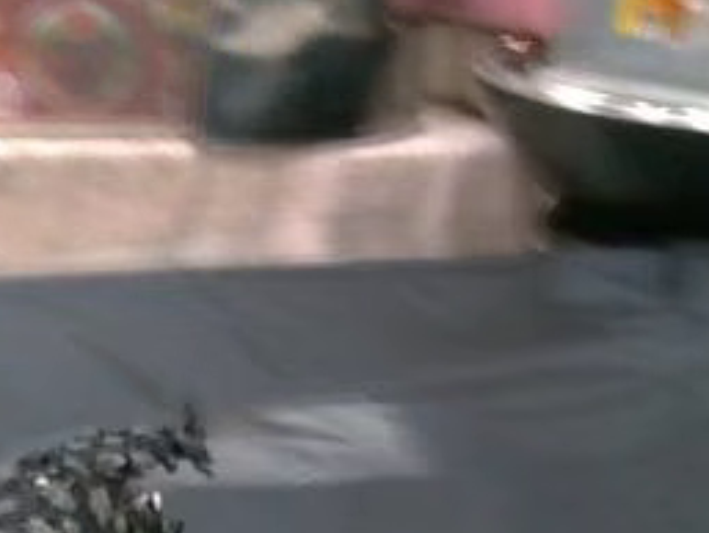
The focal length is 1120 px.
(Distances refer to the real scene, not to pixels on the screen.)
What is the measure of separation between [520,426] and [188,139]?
49.9cm

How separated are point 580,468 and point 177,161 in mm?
521

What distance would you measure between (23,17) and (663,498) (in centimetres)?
60.1

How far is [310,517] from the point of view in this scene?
1.173ft

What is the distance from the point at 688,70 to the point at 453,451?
427 millimetres

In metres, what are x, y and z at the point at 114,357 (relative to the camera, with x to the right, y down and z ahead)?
(-0.098, 0.038, 0.464)

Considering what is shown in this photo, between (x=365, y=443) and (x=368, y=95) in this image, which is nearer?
(x=365, y=443)

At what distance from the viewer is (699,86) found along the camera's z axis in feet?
2.41

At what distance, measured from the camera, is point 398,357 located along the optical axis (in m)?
0.49

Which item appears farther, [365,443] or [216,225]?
[216,225]

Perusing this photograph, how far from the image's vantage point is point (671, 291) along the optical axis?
604 mm

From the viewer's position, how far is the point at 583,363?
496 millimetres

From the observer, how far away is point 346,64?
0.91 m

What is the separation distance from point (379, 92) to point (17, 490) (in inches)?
34.61

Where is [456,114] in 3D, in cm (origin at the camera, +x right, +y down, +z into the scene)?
(9.7, -13.9, 104.6)

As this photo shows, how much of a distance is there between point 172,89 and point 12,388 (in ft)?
1.53

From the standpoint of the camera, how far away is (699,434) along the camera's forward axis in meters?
0.44

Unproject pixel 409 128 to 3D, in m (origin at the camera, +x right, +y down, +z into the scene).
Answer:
(0.050, -0.118, 0.977)

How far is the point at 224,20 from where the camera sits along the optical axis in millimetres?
854

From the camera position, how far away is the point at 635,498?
1.262ft
